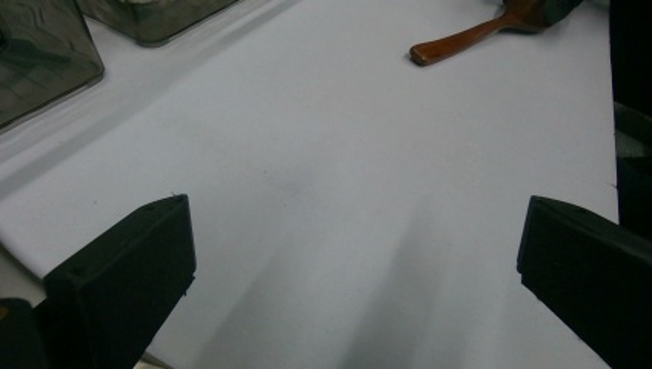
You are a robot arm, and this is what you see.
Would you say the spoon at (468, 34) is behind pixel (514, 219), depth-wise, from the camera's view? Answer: yes
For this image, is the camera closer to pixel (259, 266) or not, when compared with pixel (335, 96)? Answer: yes
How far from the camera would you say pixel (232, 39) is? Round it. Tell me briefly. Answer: Around 21 cm.
